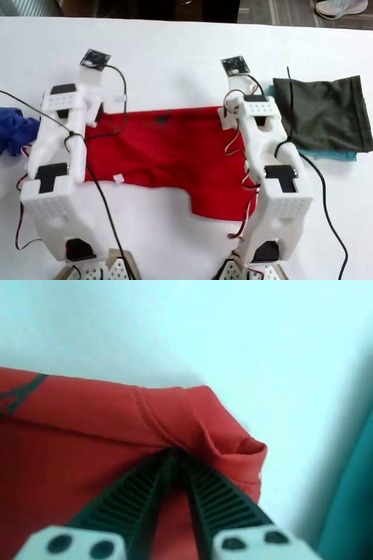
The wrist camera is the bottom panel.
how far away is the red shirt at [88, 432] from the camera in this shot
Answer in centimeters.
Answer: Around 11.7 centimeters.
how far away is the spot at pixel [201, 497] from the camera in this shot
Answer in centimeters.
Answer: Around 9.6 centimeters.
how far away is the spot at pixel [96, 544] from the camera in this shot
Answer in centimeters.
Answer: Around 7.1 centimeters.
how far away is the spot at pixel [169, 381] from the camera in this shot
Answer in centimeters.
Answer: Around 11.9 centimeters.
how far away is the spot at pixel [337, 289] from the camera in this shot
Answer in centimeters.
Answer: Around 11.8 centimeters.
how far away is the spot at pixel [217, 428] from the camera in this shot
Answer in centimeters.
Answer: Around 11.8 centimeters.
